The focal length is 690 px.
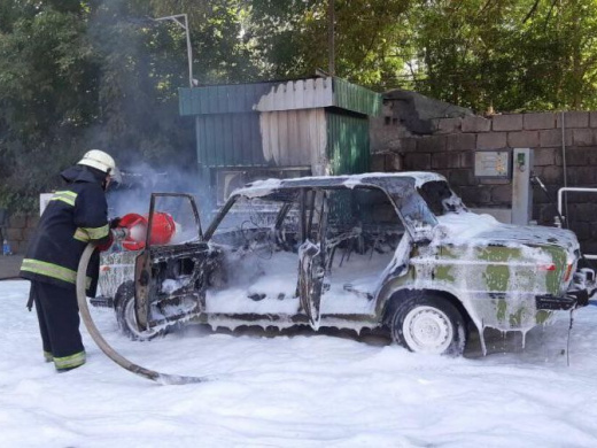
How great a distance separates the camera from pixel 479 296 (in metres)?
4.93

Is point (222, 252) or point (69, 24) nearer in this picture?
point (222, 252)

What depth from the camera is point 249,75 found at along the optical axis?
1315 centimetres

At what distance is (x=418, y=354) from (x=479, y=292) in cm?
65

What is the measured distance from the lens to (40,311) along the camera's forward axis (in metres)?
5.30

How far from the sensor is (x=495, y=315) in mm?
4896

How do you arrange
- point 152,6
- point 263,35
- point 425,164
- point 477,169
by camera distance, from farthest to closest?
point 263,35, point 152,6, point 425,164, point 477,169

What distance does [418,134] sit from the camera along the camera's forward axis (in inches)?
398

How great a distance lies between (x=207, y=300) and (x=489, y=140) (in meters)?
4.72

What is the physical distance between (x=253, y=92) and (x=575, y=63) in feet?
41.4

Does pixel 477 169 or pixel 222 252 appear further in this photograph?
pixel 477 169

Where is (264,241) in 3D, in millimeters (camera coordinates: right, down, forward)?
(-324, 171, 6645)

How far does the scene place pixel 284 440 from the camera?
3.62 metres

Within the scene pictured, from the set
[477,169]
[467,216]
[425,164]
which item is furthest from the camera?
[425,164]

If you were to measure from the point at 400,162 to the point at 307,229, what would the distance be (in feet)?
12.6

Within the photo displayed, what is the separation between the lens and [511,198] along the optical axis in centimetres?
854

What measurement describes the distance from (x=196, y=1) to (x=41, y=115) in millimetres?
3866

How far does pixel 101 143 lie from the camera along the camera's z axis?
482 inches

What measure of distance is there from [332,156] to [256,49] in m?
5.63

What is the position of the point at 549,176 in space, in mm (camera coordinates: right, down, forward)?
(3157, -600, 8553)

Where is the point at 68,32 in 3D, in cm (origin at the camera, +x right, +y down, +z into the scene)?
(-374, -311, 1134)

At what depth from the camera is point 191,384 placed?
181 inches
